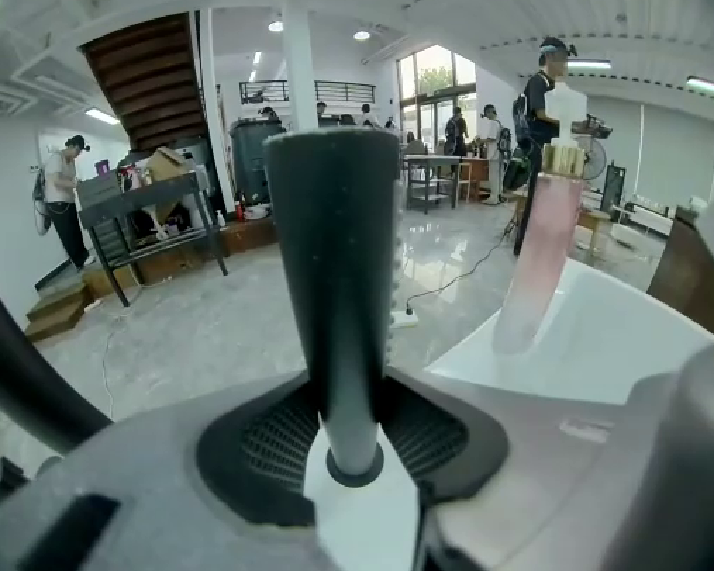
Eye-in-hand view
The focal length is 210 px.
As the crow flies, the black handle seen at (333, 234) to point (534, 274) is 21 centimetres.
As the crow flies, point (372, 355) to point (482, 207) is 380 centimetres.
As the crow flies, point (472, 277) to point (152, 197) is 232 centimetres.
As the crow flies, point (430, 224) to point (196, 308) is 243 centimetres.
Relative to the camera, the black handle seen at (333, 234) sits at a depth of 6 centimetres.
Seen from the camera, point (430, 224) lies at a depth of 238 centimetres.
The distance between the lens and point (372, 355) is 7 centimetres.
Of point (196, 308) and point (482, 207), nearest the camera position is point (196, 308).
